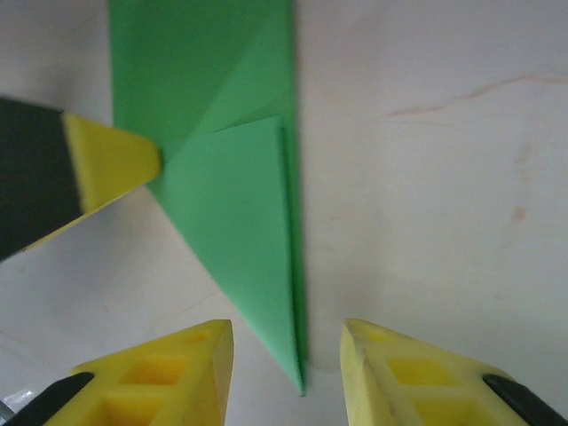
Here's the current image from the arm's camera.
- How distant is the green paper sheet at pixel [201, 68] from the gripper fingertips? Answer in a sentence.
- Right now, the green paper sheet at pixel [201, 68] is 10.7 cm from the gripper tips.
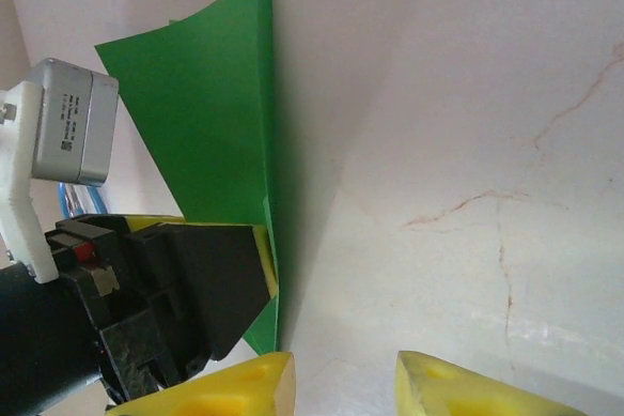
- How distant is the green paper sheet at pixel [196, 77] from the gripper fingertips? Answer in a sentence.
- Right now, the green paper sheet at pixel [196, 77] is 17.2 cm from the gripper tips.
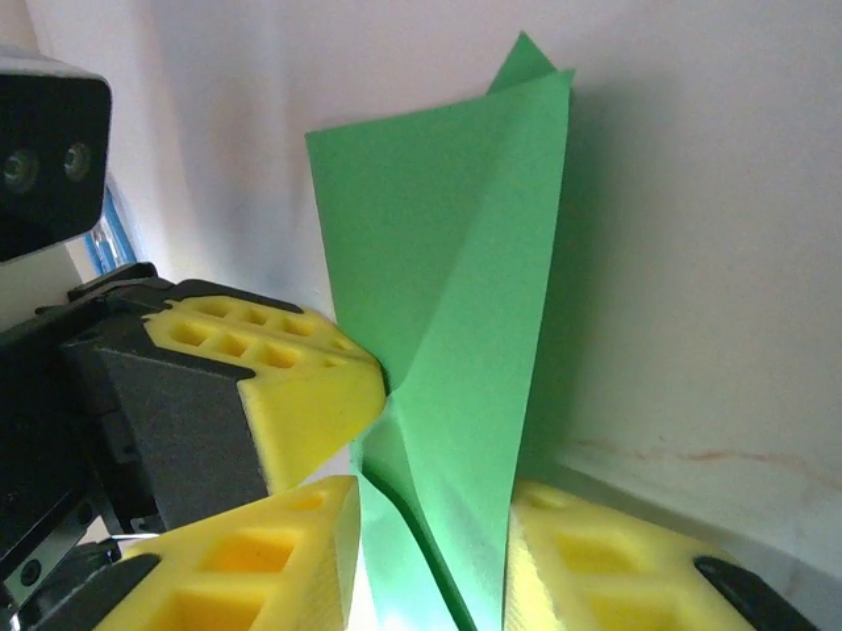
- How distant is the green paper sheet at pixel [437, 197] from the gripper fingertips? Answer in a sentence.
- Right now, the green paper sheet at pixel [437, 197] is 5.9 cm from the gripper tips.
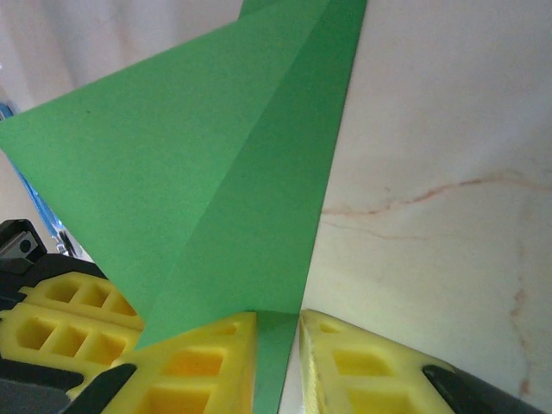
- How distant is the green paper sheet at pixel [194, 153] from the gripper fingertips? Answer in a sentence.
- Right now, the green paper sheet at pixel [194, 153] is 5.3 cm from the gripper tips.
